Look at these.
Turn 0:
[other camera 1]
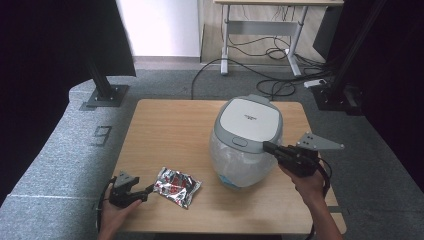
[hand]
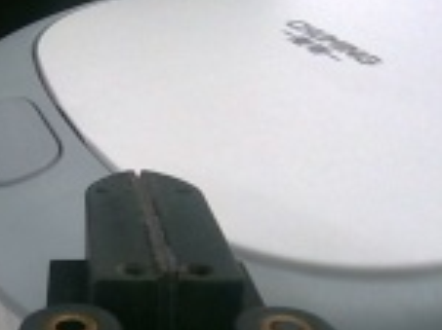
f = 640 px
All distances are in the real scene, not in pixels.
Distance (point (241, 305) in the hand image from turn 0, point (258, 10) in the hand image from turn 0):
16 cm.
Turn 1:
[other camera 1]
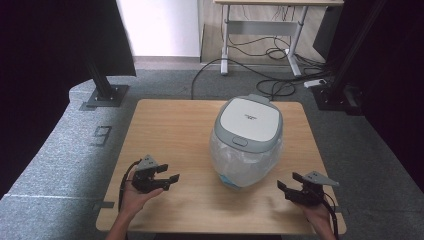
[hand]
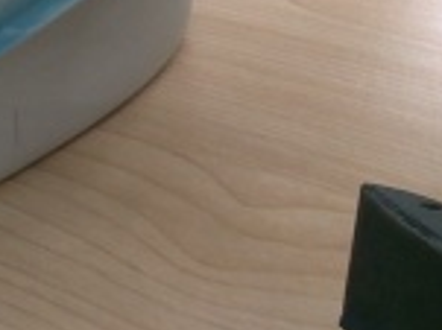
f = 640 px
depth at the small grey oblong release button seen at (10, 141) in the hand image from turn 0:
16 cm.
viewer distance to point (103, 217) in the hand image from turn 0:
9 cm.
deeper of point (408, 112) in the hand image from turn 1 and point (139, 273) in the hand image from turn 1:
Point (408, 112) in the hand image from turn 1.
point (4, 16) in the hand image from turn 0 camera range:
150 cm.
